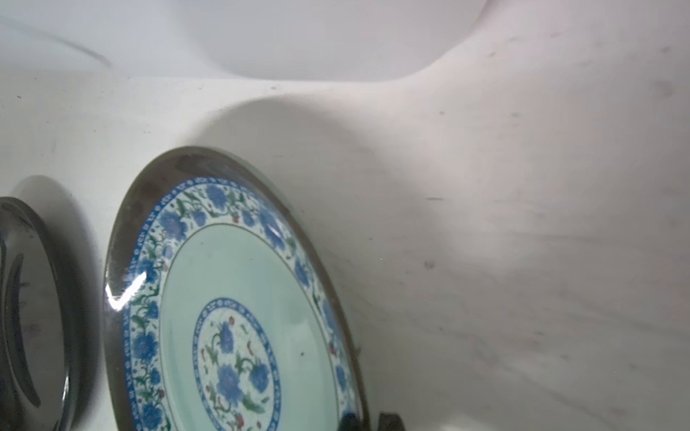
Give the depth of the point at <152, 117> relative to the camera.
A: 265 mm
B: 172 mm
B: 172 mm

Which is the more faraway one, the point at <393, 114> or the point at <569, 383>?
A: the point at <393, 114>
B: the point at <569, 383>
A: the point at <393, 114>

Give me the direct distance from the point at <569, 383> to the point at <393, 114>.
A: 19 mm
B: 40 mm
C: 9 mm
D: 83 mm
D: 83 mm

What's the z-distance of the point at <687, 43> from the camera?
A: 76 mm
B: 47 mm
A: 76 mm

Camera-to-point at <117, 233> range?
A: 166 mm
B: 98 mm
A: 166 mm

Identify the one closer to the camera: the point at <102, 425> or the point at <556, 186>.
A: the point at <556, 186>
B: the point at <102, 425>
A: the point at <556, 186>

